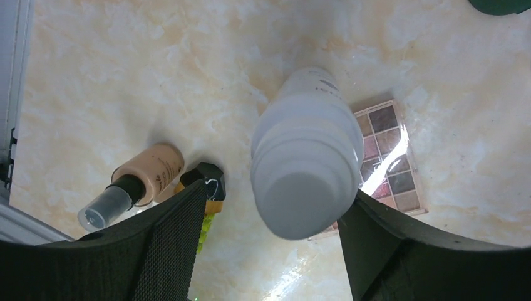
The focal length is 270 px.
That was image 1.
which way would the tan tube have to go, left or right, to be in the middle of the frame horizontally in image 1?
Right
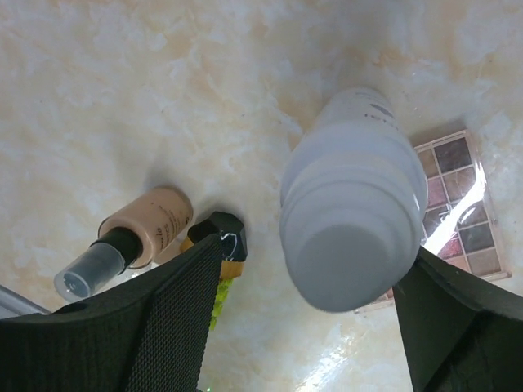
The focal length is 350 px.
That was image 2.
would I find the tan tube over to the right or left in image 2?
Left
